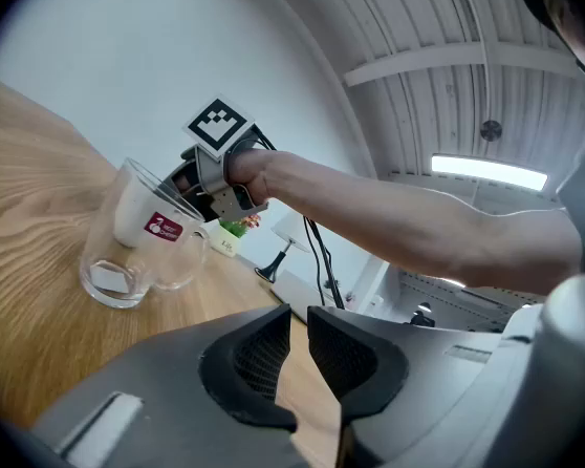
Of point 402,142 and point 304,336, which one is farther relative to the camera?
point 402,142

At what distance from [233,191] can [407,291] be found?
4682 millimetres

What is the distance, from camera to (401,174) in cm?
202.3

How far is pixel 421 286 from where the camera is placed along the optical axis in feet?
10.470

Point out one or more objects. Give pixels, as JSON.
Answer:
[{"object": "red label", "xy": [164, 228]}]

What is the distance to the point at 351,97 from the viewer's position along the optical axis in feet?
4.391

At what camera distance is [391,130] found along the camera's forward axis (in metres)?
1.621

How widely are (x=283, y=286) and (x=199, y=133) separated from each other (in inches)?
16.73

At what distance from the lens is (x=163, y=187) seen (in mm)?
165

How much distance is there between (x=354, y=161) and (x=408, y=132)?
0.823 metres

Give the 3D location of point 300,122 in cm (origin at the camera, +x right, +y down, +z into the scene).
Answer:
(6.8, -97.5, 118.9)

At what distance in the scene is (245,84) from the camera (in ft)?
2.733

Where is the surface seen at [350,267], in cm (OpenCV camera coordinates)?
(89.8, 52.0, 235.7)

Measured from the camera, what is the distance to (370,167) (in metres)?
1.914

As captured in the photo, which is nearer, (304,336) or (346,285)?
(304,336)

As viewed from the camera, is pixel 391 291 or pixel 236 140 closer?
pixel 236 140

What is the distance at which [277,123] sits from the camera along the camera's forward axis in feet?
3.525

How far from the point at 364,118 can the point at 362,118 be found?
0.181ft
